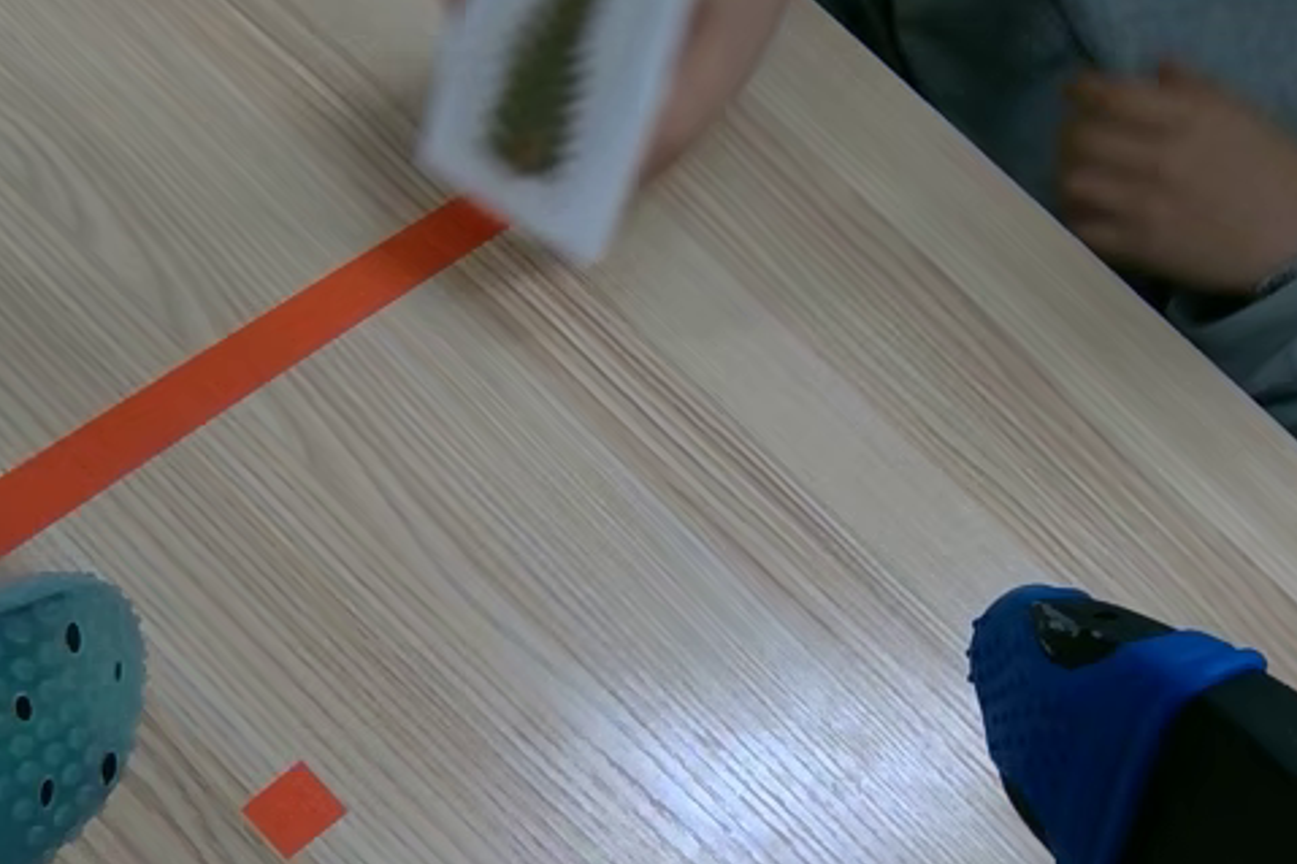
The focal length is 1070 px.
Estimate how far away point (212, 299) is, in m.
0.340
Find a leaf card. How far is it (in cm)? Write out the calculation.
Position in the image: (553, 71)
Endpoints: (439, 46), (654, 110)
Size in the image = √((654 − 439)² + (110 − 46)²) = 224 px
True size ≈ 6.8 cm
Distance from the camera = focal length × true size ÷ size in the image = 1070 × 6.8 ÷ 224 = 32.5 cm
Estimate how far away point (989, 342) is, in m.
0.430
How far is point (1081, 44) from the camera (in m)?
0.479
